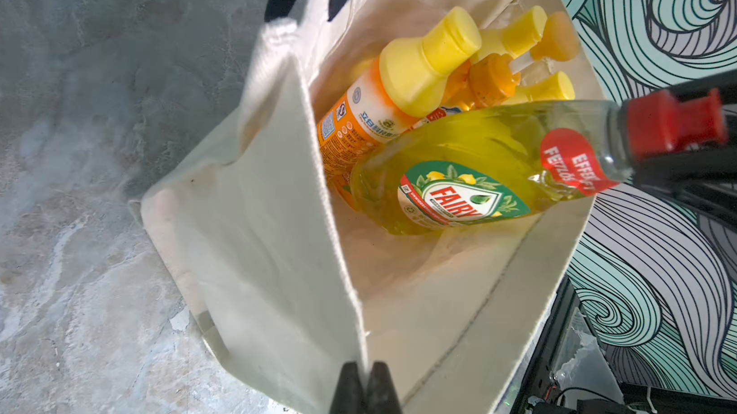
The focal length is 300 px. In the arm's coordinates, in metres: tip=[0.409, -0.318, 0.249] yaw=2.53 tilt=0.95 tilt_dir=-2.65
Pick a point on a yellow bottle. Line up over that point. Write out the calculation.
Yellow bottle: pixel (395, 95)
Where the gripper would land: (334, 365)
Error right in the picture ≈ 0.059 m
Error up in the picture ≈ 0.154 m
Picture right, in the arm's axes = (cos(yaw), sin(yaw)) = (cos(2.53), sin(2.53)) = (-0.819, 0.574)
Picture up, in the arm's axes = (-sin(yaw), cos(yaw)) = (-0.574, -0.819)
Move = error right × picture right + error up × picture up = 0.059 × (-0.819, 0.574) + 0.154 × (-0.574, -0.819) = (-0.137, -0.092) m
Target = tip + move = (0.409, -0.318) + (-0.137, -0.092) = (0.272, -0.410) m
Length of the move = √((-0.137)² + (-0.092)²) = 0.165 m
Already lined up (within 0.02 m)? 0.165 ≥ 0.02, so no
